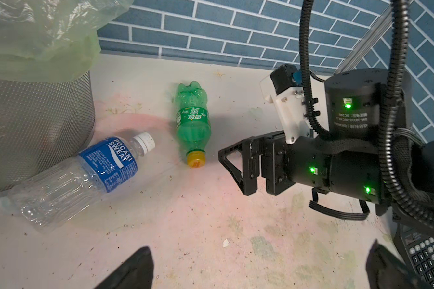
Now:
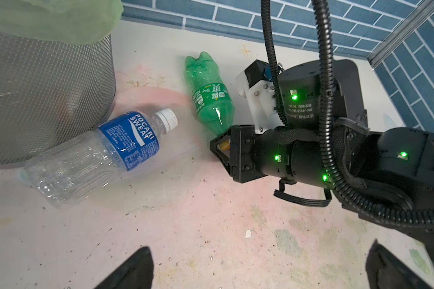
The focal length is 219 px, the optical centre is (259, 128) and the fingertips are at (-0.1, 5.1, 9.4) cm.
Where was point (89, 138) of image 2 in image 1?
[70, 164]
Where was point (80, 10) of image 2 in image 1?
[63, 55]
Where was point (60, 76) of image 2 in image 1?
[44, 110]
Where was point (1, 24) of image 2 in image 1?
out of view
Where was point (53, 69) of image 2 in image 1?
[37, 105]
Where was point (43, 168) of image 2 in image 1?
[26, 194]
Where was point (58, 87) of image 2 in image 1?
[41, 120]
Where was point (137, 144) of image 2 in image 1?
[116, 167]
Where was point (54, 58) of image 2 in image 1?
[39, 95]
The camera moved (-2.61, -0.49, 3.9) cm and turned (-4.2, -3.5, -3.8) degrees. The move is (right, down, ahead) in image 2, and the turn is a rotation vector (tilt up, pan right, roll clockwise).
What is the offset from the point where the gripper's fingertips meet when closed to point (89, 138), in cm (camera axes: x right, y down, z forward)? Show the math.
Same point in image 1: (70, 164)
Lens distortion: small
With the camera's turn undone = (70, 164) rotated by (4.2, 3.5, 3.8) degrees = (92, 135)
Disparity in x = 92 − 89 = 3 px, too small to triangulate
Depth by eye ≈ 25.4 cm
Right of the camera = (x − centre x) × depth ÷ focal length = (89 − 259) × 25.4 ÷ 219 = -19.7 cm
Down from the camera = (y − centre y) × depth ÷ focal length = (138 − 128) × 25.4 ÷ 219 = 1.2 cm
Offset = (right, down, depth) − fingertips = (-19.7, 1.2, 25.4) − (-0.1, 5.1, 9.4) = (-19.6, -3.9, 16.0) cm
Would closing now pinch that exact spot? no
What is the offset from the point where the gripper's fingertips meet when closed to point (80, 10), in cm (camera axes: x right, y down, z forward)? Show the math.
Same point in image 1: (63, 55)
Lens distortion: small, but non-square pixels can throw off triangulation
Depth by eye ≈ 16.8 cm
Right of the camera ≈ -13.7 cm
Down from the camera ≈ -8.5 cm
Offset = (right, down, depth) − fingertips = (-13.7, -8.5, 16.8) − (-0.1, 5.1, 9.4) = (-13.6, -13.6, 7.4) cm
Would closing now pinch that exact spot? no
